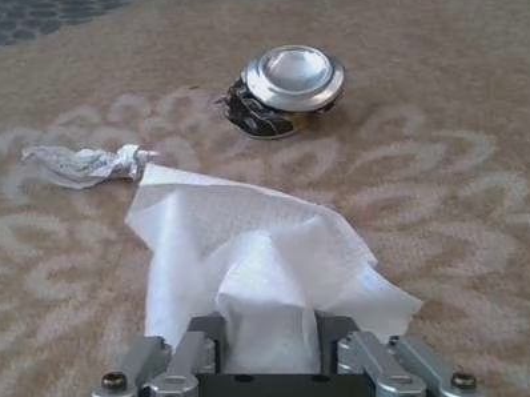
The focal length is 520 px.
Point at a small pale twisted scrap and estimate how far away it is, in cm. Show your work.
Location: (85, 160)
Endpoints: (89, 150), (89, 187)
Apparent span = 187 - 150 = 37 px
Actual span ≈ 2.4 cm
Distance = focal length · actual span / apparent span = 520 · 2.4 / 37 = 33.7 cm
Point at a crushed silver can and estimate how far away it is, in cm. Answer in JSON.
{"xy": [284, 91], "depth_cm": 33.7}
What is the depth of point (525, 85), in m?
0.380
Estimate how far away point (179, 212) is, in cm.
23.5
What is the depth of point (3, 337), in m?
0.234
